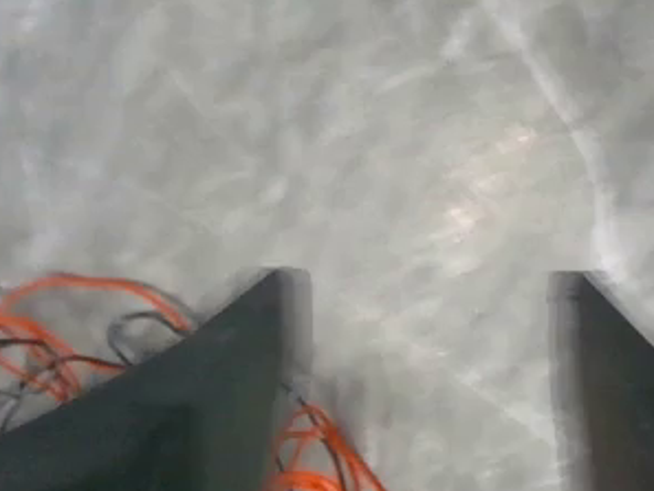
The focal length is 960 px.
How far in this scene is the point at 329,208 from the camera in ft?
0.851

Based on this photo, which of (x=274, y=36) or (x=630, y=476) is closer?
(x=630, y=476)

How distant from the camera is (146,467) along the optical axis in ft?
0.279

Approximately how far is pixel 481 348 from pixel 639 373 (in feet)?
0.518

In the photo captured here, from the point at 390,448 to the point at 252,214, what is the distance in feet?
0.250

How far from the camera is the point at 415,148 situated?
9.59 inches

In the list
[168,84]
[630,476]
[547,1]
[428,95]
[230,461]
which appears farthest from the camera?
[168,84]

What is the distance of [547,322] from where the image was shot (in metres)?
0.242

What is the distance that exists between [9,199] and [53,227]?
0.017m

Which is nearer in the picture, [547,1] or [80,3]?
[547,1]

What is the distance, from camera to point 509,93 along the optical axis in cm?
22.8

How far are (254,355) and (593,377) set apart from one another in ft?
0.138

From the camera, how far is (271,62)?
0.253m

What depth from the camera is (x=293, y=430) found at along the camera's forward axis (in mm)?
285

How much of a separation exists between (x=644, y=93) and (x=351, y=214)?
0.084 metres

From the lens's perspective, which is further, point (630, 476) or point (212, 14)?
point (212, 14)

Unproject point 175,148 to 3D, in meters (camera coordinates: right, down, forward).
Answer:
(-0.041, -0.027, 0.275)

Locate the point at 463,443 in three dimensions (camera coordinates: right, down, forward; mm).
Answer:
(38, 54, 264)

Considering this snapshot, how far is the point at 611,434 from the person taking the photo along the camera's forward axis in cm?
9.7

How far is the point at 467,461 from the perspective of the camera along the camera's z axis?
265mm

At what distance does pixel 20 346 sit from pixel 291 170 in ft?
0.388

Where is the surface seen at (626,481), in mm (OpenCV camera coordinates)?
(28, 22, 89)

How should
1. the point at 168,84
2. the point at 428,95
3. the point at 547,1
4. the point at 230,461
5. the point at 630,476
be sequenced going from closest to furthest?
the point at 630,476
the point at 230,461
the point at 547,1
the point at 428,95
the point at 168,84
